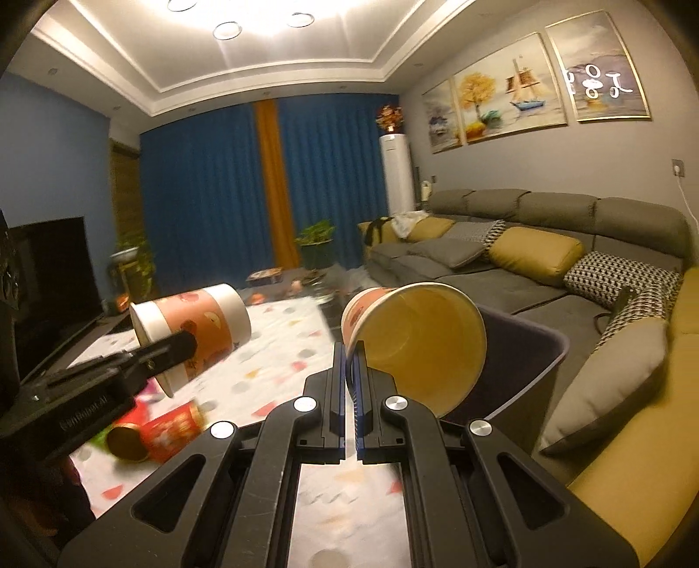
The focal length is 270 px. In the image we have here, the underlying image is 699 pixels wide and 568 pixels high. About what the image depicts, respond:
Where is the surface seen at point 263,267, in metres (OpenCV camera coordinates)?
(-1.062, -0.234, 3.271)

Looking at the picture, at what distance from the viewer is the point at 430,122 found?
2650 millimetres

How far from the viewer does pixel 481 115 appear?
6.097ft

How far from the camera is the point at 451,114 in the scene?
224.6 centimetres

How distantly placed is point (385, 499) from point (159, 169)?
3.82 meters

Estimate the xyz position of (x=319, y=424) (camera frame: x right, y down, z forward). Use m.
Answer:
(-0.009, 0.043, 0.075)

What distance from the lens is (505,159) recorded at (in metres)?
1.79

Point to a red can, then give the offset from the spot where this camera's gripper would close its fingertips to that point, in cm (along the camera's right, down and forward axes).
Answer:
[153,433], offset (-21.9, 12.9, 8.1)

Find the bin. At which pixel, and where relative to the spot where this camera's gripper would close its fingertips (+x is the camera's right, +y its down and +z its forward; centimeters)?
(524, 350), offset (23.3, 4.9, 16.6)

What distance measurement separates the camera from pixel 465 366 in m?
0.14

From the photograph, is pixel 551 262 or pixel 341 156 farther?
pixel 341 156

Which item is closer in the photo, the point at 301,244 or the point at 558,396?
the point at 558,396

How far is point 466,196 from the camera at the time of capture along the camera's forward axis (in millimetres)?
2217

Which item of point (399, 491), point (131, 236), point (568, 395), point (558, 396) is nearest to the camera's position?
point (399, 491)

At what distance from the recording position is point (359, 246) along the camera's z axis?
352.3 cm

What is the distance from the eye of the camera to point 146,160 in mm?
2498

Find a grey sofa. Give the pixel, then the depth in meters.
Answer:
(557, 210), 1.273 meters

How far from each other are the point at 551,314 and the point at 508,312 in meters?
0.20

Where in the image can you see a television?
[48,280]

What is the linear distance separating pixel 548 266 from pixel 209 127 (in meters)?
3.70

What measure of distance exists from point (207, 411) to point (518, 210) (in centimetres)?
206.0
